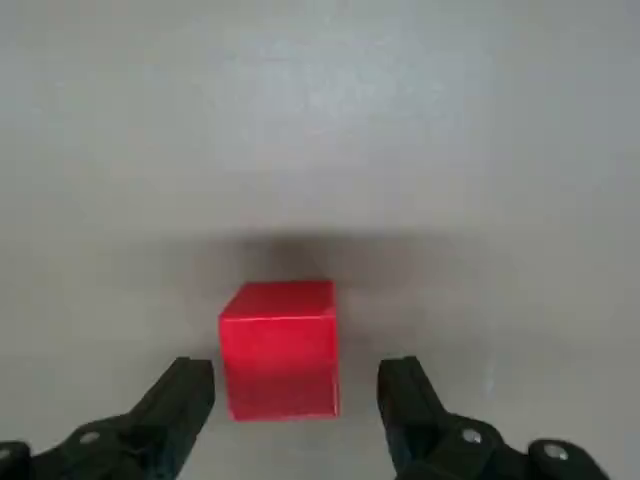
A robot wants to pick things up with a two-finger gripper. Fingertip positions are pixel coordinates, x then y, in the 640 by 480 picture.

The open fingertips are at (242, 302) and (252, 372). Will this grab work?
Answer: No

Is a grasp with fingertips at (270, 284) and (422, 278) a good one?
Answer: No

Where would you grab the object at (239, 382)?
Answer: [[214, 338], [361, 335]]

